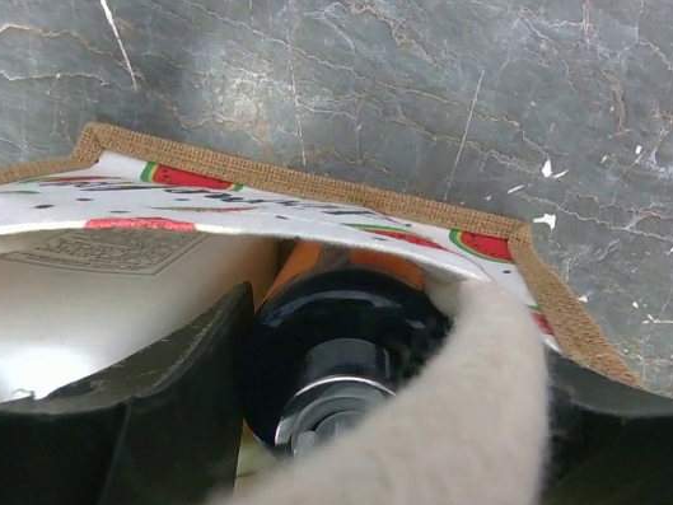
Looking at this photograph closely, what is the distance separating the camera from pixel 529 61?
0.720 feet

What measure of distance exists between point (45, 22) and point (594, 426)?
0.914ft

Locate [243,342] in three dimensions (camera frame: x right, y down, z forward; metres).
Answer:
(-0.023, 0.023, 0.125)

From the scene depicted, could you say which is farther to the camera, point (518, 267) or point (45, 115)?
point (45, 115)

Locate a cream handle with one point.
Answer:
[457,447]

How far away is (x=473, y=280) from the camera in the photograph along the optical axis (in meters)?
0.123

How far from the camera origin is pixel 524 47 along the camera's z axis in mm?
218

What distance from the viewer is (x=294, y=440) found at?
10.5 centimetres

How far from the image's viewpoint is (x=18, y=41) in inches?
9.46

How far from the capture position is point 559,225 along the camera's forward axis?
0.781 feet

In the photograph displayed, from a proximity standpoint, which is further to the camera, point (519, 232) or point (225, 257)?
point (519, 232)

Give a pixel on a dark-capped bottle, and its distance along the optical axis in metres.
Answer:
(330, 319), 0.116 metres

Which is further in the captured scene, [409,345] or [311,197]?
[311,197]

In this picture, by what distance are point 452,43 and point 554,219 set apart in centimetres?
9.6

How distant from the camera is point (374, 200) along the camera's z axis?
0.239 meters

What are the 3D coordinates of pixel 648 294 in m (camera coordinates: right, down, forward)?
(0.157, 0.021, 0.243)

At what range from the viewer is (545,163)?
0.757ft

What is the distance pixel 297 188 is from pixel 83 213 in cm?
13.3

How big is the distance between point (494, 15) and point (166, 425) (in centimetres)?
21.5
